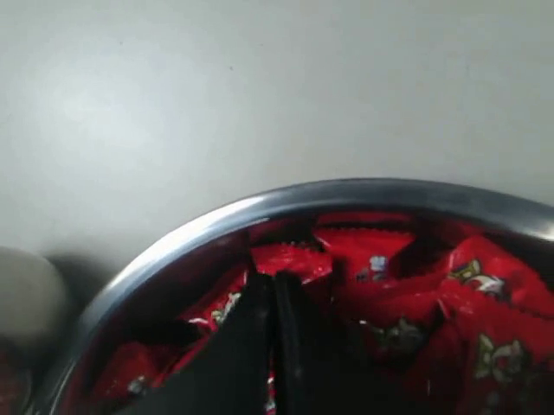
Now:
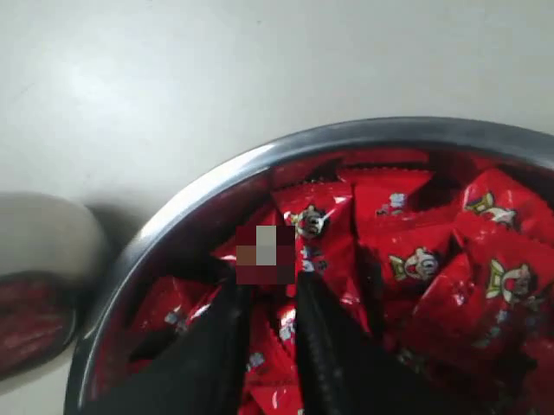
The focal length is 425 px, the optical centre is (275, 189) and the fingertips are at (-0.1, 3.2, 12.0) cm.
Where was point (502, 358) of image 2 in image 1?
out of view
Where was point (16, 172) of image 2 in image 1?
out of view
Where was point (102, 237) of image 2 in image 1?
[64, 292]
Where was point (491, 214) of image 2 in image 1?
[478, 283]
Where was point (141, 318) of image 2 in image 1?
[102, 387]
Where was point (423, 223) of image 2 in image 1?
[406, 291]
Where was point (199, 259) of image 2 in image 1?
[165, 323]
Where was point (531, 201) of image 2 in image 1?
[521, 271]
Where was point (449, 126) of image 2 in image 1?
[433, 191]
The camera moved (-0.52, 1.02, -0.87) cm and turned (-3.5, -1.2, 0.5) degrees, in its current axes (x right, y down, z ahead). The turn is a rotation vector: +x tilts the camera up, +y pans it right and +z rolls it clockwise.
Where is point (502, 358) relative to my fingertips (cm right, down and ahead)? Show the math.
In image 1: out of view, so can't triangulate
Depth by eye: about 12.5 cm
Right of the camera = (x - centre x) * depth / focal length = (502 - 275) * 12.5 / 425 = 6.7 cm
Down from the camera = (y - centre y) * depth / focal length = (358 - 189) * 12.5 / 425 = 5.0 cm
Offset = (right, down, depth) - fingertips = (6.7, 5.0, 12.5) - (-0.1, 3.2, 12.0) = (6.8, 1.8, 0.5) cm
Between the fingers? no
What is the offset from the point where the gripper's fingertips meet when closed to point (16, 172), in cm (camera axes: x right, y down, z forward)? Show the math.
In image 1: out of view, so can't triangulate
Depth by eye: about 21.2 cm
Right of the camera = (x - centre x) * depth / focal length = (16 - 275) * 21.2 / 425 = -12.9 cm
Down from the camera = (y - centre y) * depth / focal length = (172 - 189) * 21.2 / 425 = -0.8 cm
Offset = (right, down, depth) - fingertips = (-12.9, -0.8, 21.2) - (-0.1, 3.2, 12.0) = (-12.8, -4.0, 9.2) cm
Between the fingers? no
